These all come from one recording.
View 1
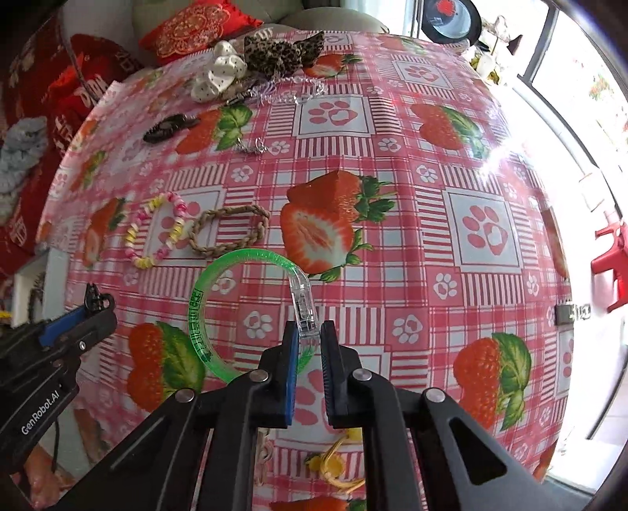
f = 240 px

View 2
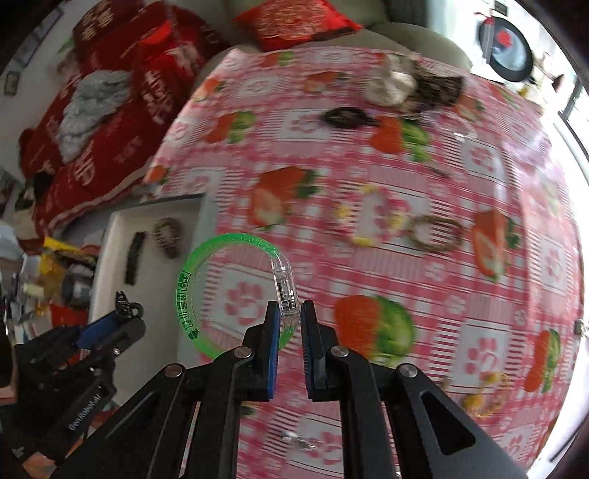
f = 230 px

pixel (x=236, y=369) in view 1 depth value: 15 cm
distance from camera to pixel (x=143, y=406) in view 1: 14 cm
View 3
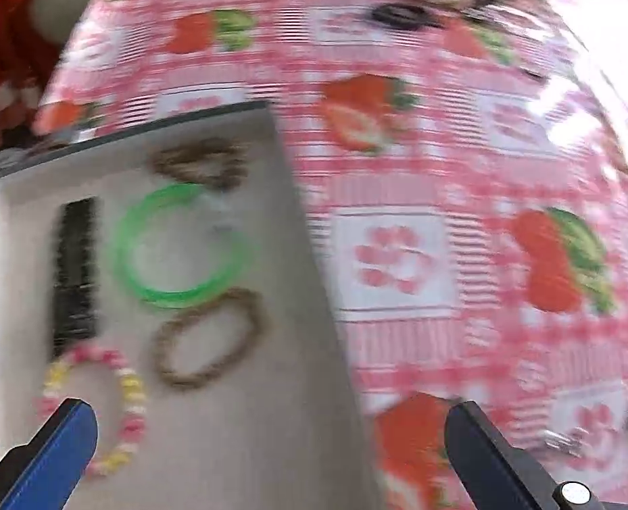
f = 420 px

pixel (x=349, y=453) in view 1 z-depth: 12 cm
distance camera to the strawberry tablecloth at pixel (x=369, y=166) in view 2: 24 cm
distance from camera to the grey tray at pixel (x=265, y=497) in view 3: 18 cm
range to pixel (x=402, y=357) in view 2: 17 cm
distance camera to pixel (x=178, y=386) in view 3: 20 cm
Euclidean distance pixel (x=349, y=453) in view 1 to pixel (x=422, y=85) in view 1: 38 cm
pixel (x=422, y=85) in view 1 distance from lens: 21 cm
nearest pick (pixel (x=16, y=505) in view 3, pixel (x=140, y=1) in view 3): pixel (x=16, y=505) in view 3
